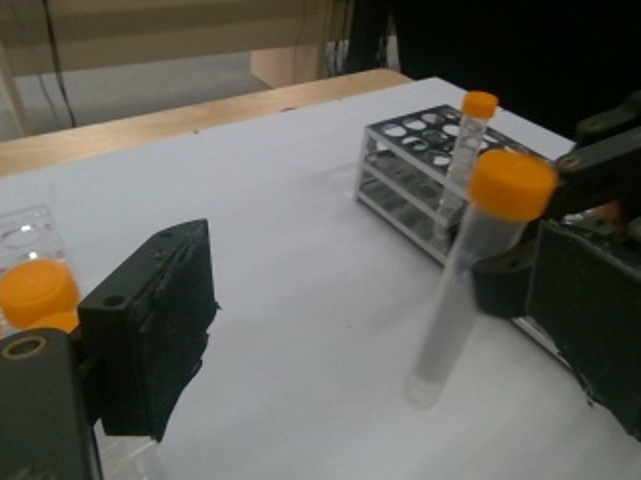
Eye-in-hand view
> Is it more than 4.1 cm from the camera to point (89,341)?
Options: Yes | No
Yes
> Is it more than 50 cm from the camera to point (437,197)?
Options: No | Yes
No
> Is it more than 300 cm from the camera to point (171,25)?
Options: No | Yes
No
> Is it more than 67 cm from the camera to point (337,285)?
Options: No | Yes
No
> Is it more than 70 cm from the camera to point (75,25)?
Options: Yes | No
Yes
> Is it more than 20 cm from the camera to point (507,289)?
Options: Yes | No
No
